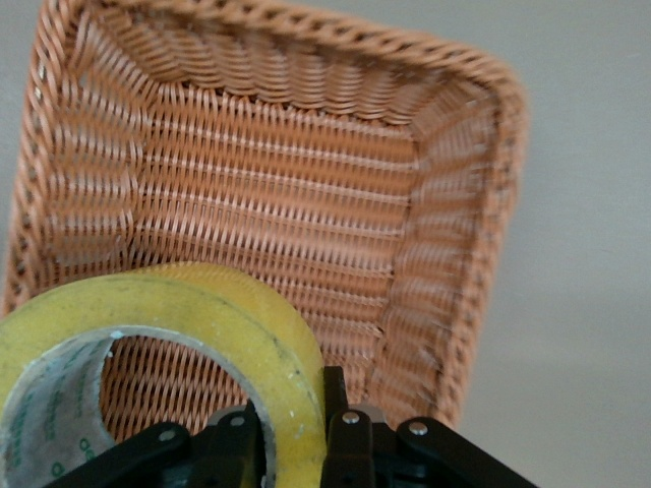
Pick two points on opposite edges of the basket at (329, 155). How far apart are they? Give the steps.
Actual size ≈ 23.5 cm
Edges: (22, 129), (497, 252)
Size in pixels = √((497 - 22)² + (252 - 129)²) = 491 px
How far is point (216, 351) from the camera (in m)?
0.108
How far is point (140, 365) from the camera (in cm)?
24.7
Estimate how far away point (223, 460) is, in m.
0.092
